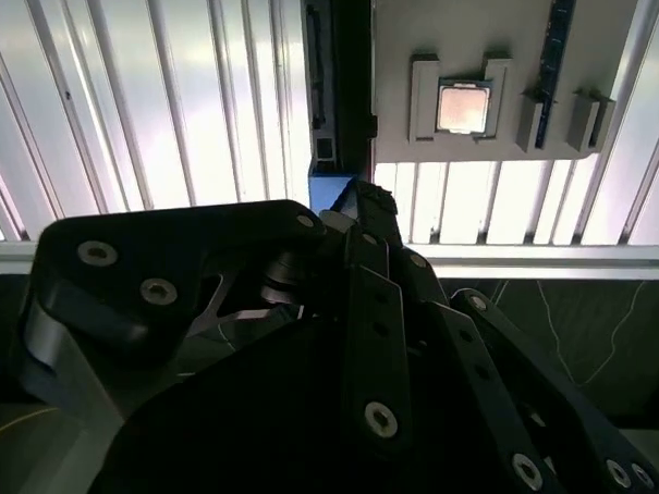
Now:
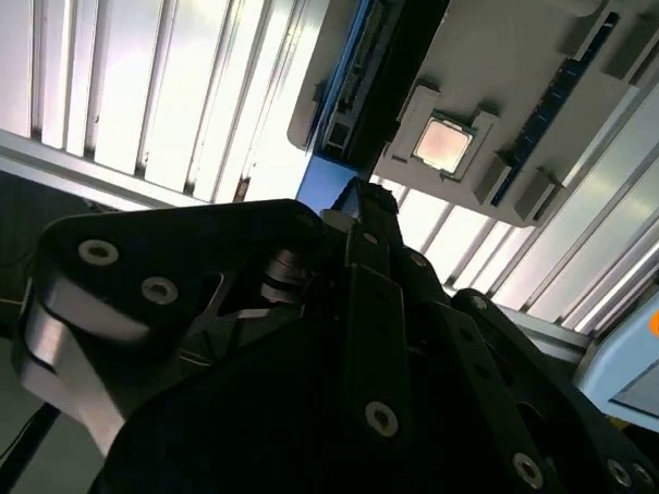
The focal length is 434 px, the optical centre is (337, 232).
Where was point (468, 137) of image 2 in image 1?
[486, 91]
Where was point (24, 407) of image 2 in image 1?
hidden
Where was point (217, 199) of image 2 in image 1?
hidden
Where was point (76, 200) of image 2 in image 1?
hidden
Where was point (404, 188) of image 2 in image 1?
[444, 164]
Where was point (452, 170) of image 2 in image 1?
[482, 129]
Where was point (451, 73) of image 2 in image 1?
[443, 35]
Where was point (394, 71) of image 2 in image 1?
[349, 71]
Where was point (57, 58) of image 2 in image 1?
[104, 166]
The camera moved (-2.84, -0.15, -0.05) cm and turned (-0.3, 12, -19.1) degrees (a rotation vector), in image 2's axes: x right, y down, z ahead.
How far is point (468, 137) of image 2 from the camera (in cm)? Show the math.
In image 1: (486, 91)
Lens distortion: small
Without the rotation = (486, 91) rotated by (0.3, -12, 19.1) degrees = (427, 136)
Disparity in x = 427 − 468 = -41 px
Pixels from centre = 427 − 337 = 90 px
Depth = (focal length × move right − pixels from centre × move ahead) / disparity = (434 × (-2.84) − 90 × (-0.05)) / (-41) = (-1232.56 − (-4.5)) / (-41) = -1228.06 / (-41) = 30.0 cm
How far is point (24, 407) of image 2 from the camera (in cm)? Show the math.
In image 1: hidden, so can't triangulate
Depth ≈ 130.6 cm
